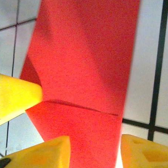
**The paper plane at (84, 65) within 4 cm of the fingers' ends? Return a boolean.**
false

